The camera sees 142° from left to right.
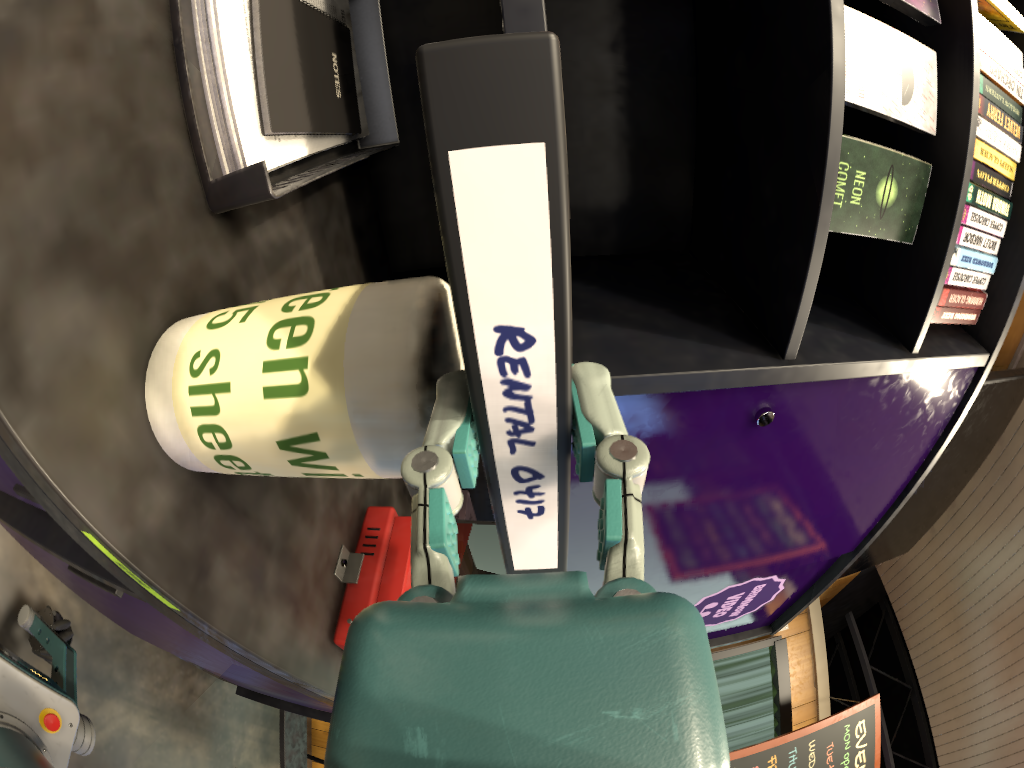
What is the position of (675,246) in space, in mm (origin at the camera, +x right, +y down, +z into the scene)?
(271, -228, 626)

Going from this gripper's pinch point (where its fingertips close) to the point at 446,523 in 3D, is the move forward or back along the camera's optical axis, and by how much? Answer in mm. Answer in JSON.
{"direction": "back", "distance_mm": 36}

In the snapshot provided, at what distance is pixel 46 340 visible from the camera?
4.31 inches

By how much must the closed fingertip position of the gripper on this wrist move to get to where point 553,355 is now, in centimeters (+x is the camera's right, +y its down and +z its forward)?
(0.6, -1.4, -2.9)

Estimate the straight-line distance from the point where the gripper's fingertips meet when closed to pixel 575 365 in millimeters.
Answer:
20

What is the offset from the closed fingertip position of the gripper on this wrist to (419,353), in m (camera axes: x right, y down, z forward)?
(-0.043, -0.020, 0.053)

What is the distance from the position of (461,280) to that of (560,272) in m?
0.020

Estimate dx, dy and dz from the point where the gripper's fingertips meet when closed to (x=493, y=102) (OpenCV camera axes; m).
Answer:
(-0.007, -0.055, -0.060)

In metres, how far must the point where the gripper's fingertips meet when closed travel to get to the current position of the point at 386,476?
0.118

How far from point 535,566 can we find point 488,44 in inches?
6.36

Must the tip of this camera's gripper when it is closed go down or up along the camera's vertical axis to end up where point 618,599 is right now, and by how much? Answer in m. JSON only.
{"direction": "down", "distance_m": 0.025}

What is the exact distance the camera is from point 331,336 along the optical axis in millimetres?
177

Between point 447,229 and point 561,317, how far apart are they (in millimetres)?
30

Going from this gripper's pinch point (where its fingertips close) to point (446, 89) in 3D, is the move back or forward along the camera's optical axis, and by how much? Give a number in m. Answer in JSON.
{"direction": "back", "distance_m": 0.062}

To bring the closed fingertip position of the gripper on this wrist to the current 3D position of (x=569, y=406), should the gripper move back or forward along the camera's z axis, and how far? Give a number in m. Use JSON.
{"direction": "back", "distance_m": 0.019}

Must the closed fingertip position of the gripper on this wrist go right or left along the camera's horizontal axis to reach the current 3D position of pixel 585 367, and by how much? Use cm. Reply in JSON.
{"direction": "right", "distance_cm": 1.8}

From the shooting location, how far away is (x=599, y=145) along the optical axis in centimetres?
53.2

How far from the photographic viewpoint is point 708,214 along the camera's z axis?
0.526 meters

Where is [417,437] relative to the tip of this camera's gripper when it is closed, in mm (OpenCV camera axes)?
(-45, 16, 58)

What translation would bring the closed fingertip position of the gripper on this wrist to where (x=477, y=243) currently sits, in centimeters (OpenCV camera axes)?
(-1.0, -3.4, -4.4)
